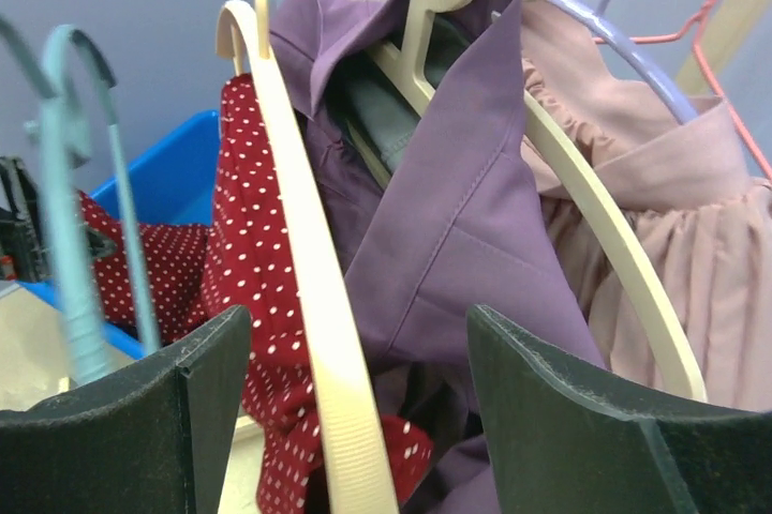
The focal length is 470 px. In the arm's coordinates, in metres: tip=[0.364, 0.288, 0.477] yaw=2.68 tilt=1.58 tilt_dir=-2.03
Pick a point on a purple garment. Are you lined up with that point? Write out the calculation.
Purple garment: at (443, 245)
Going straight down, the gripper lands at: (355, 334)
Gap right in the image ~ 0.040 m
Gap up in the image ~ 0.060 m
Image right, in the arm's axes = (cos(yaw), sin(yaw)) = (cos(2.68), sin(2.68)) = (-0.895, 0.445)
Image up, in the arm's axes = (-sin(yaw), cos(yaw)) = (-0.445, -0.895)
Move = gap right * image right + gap up * image up = 0.040 * (-0.895, 0.445) + 0.060 * (-0.445, -0.895) = (-0.062, -0.036) m
New position = tip + move = (0.364, 0.288) + (-0.062, -0.036) = (0.302, 0.252) m
Length of the move = sqrt((-0.062)**2 + (-0.036)**2) = 0.072 m
Lined up (within 0.02 m)? 0.072 >= 0.02, so no
